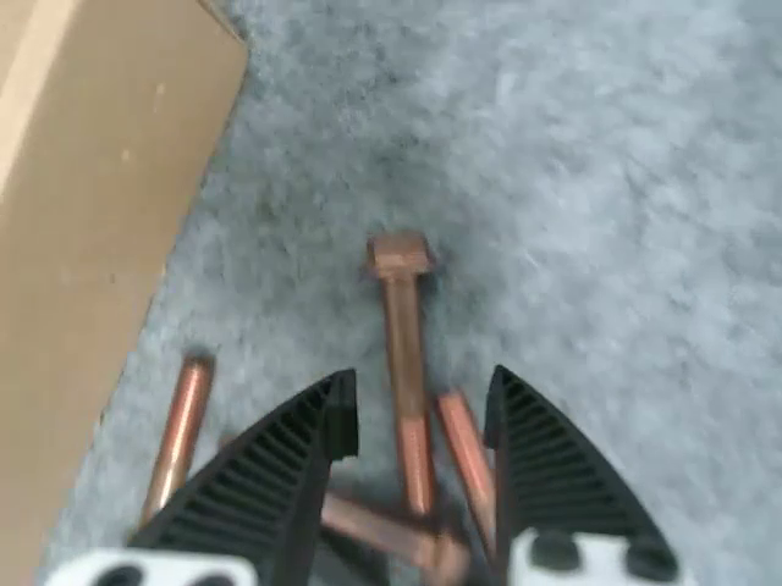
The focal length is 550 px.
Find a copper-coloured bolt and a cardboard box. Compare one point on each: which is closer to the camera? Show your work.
Copper-coloured bolt: at (400, 256), depth ≈ 14.3 cm
Cardboard box: at (117, 88), depth ≈ 10.9 cm
Compare the depths: 10.9 < 14.3
Closer to the camera: cardboard box
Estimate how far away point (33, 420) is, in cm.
12.9
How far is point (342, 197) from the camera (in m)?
0.16
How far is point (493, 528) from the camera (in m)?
0.15
